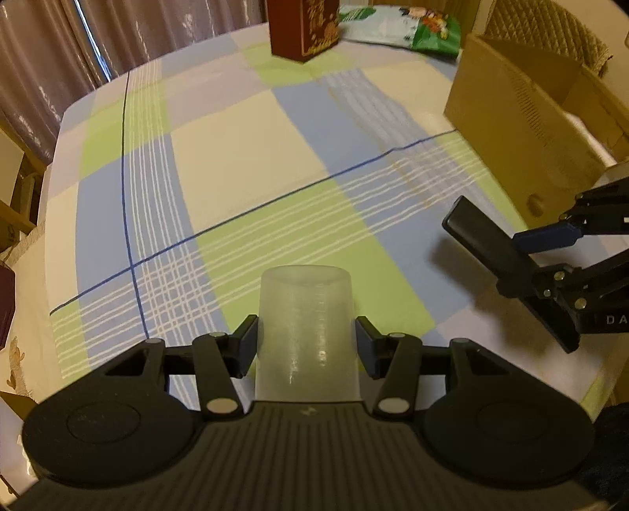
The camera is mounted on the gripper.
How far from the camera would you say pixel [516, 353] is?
19.7 cm
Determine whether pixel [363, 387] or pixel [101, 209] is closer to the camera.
pixel [363, 387]
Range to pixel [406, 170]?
28.6 cm
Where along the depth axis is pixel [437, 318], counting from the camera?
21.7 cm
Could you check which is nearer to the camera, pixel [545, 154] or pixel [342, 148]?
pixel [545, 154]
